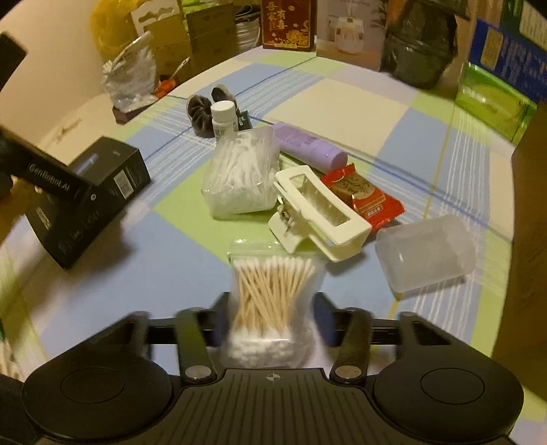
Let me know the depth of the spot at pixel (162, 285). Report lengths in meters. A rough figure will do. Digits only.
0.18
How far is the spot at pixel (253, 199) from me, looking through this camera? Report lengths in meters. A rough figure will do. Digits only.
0.19
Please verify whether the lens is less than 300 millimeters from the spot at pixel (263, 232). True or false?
True
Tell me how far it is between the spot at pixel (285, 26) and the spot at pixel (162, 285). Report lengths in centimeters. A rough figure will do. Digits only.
52
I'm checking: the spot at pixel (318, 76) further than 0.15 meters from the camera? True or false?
True
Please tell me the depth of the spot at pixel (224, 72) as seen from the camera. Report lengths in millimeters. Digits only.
386
